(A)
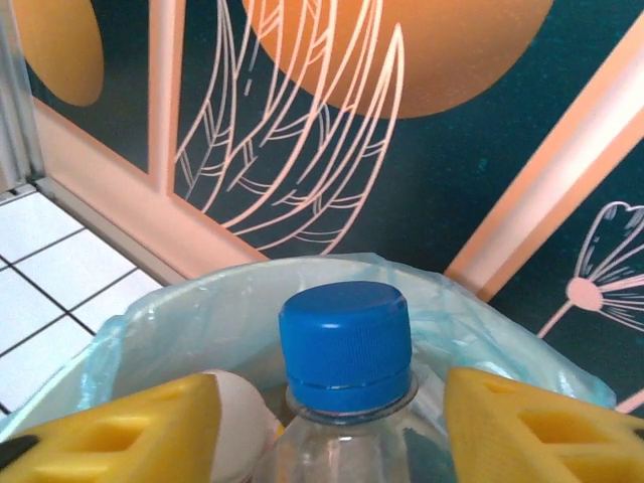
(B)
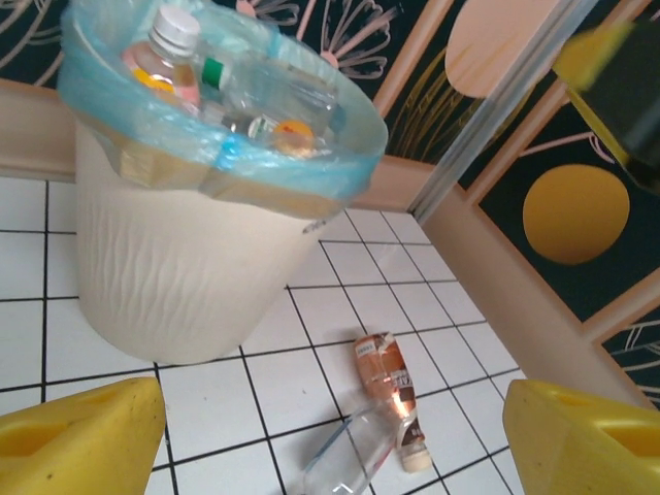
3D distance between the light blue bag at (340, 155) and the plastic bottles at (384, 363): 31 cm
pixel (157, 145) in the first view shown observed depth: 45 cm
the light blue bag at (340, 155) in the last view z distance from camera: 28 cm
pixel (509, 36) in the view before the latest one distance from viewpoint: 24 cm
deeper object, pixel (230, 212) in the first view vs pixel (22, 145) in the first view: pixel (22, 145) in the first view
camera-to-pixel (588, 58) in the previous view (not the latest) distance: 22 cm
